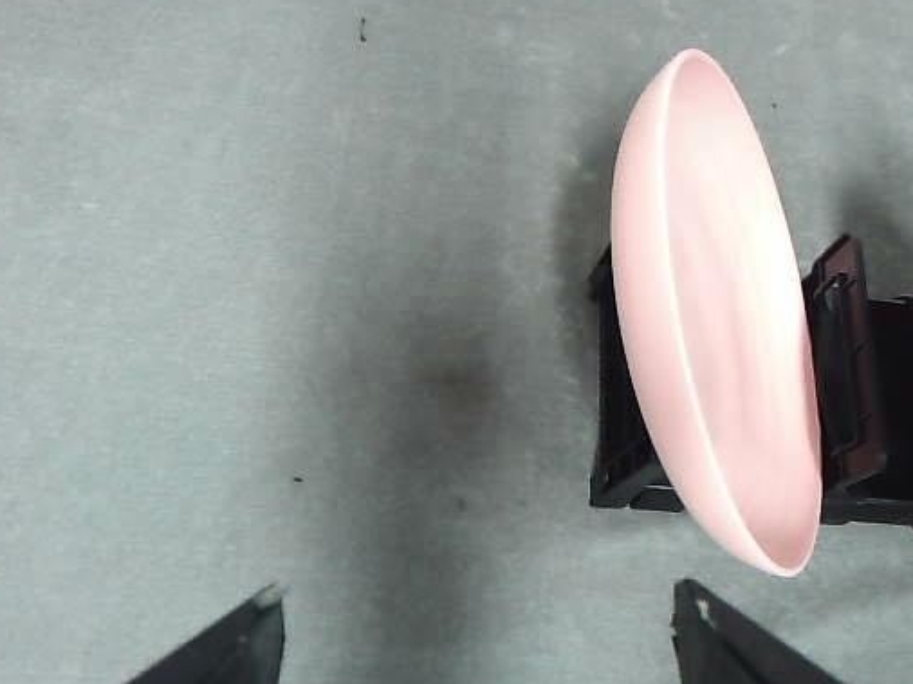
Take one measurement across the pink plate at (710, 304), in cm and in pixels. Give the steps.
Actual size ~ 17.0 cm
Edge pixels: (669, 63), (753, 563)
Size in pixels = sqrt((753 - 669)**2 + (563 - 63)**2) = 507 px
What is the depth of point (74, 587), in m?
0.34
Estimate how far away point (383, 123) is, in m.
0.43
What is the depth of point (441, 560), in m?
0.36
